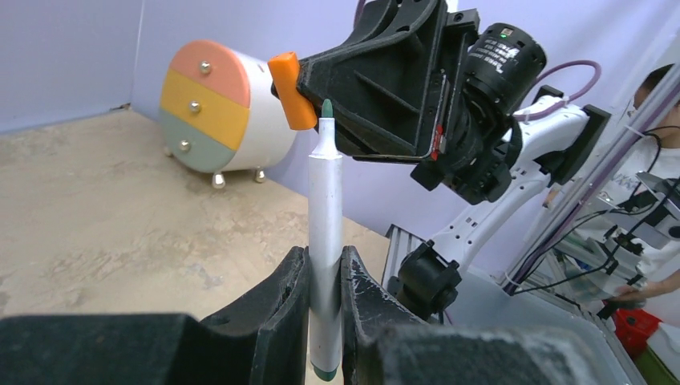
Prompt: How far is the spot at <159, 90> from where the picture was taken? Answer in a sentence.
Response: The spot at <159, 90> lies at roughly 33.3 in from the camera.

Prompt: How far is the spot at <617, 262> from where the picture was taken? Answer in a sentence.
Response: The spot at <617, 262> lies at roughly 44.9 in from the camera.

Prompt: How far is the spot at <296, 345> from where the picture was taken? Answer in a sentence.
Response: The spot at <296, 345> lies at roughly 3.4 in from the camera.

Prompt: How far is the spot at <304, 342> from where the picture was taken? Answer in a sentence.
Response: The spot at <304, 342> lies at roughly 4.2 in from the camera.

Prompt: How far is the spot at <280, 226> from where the picture was taken? Answer in a sentence.
Response: The spot at <280, 226> lies at roughly 26.8 in from the camera.

Prompt: How far is the spot at <627, 226> from where the picture was taken? Answer in a sentence.
Response: The spot at <627, 226> lies at roughly 27.2 in from the camera.

Prompt: How far away does the spot at <614, 285> sit from the point where this was shot? Answer in a sentence.
Response: Seen from the camera, the spot at <614, 285> lies at a depth of 46.2 in.

Prompt: What is the Euclidean distance between the spot at <614, 285> and the spot at <617, 262>? Answer in a sentence.
Response: distance from the spot at <614, 285> to the spot at <617, 262> is roughly 3.7 in

